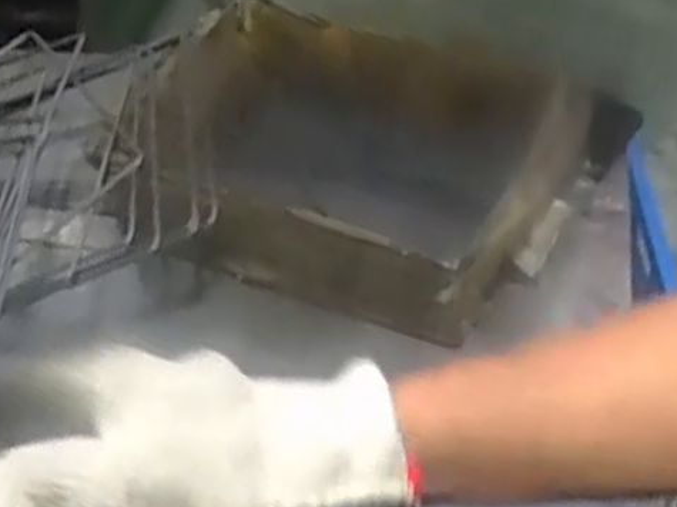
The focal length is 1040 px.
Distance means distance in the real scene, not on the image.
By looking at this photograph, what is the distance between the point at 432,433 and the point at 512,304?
0.876 ft

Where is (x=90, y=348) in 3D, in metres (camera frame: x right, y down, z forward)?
(-0.139, 0.053, 0.609)

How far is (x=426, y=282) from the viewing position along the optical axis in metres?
0.541

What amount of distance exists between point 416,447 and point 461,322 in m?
0.225

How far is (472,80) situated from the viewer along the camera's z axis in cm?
65.0

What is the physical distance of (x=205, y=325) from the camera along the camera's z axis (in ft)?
1.984

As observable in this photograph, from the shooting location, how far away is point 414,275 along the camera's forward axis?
54.1cm

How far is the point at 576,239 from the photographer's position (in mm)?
609

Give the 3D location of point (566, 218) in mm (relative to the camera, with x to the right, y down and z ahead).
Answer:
(136, -21, 610)

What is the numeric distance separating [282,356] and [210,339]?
4.3 cm

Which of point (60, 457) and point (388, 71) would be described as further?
point (388, 71)

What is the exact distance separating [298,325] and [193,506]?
0.299 m

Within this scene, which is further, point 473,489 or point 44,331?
point 44,331

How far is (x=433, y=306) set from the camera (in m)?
0.556

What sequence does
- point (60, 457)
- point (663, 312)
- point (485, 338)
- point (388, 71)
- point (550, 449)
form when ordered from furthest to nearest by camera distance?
point (388, 71) > point (485, 338) > point (663, 312) > point (550, 449) > point (60, 457)

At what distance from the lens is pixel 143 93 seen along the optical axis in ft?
2.073

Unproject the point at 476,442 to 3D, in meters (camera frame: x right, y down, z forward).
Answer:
(0.046, 0.063, 0.347)

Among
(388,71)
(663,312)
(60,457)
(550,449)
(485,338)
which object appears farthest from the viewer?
(388,71)

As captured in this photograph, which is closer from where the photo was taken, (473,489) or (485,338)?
(473,489)

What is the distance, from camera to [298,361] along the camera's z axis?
0.608 meters

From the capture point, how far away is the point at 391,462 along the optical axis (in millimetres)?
334

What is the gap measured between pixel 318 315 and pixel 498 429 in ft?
0.862

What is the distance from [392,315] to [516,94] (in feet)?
0.574
